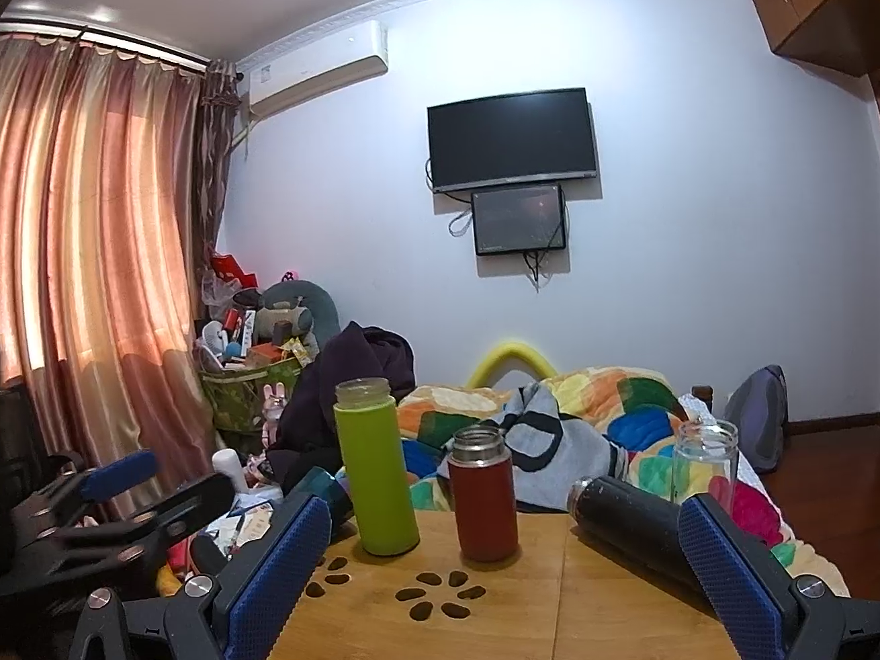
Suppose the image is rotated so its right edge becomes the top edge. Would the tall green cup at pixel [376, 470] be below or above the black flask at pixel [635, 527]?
Below.
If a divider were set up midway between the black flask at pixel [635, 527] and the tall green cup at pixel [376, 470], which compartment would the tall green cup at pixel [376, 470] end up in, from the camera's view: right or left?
Left.
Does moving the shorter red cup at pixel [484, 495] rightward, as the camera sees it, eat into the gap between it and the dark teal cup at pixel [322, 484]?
No.
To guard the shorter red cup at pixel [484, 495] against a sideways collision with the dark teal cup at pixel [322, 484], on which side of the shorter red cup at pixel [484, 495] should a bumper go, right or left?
Left.
